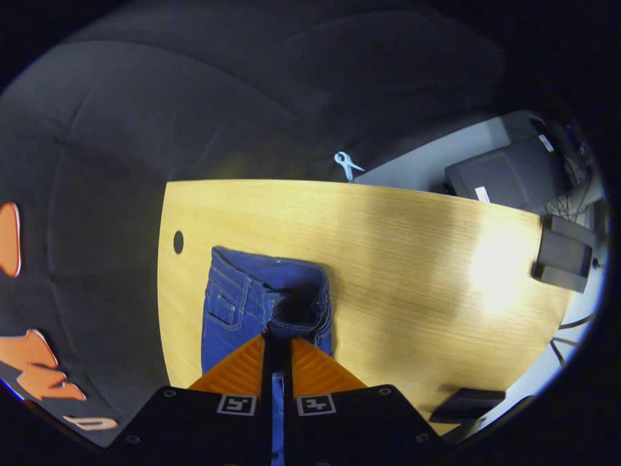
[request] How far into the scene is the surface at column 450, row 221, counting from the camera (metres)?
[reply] 0.156 metres
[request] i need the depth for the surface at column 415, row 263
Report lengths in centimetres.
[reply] 17.1 centimetres
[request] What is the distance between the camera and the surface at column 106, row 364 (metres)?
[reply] 0.332 metres
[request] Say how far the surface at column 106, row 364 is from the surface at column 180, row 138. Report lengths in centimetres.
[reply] 82.7 centimetres
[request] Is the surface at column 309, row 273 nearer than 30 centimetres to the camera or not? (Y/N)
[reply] Y
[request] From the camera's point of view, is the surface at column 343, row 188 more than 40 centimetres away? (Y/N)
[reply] N
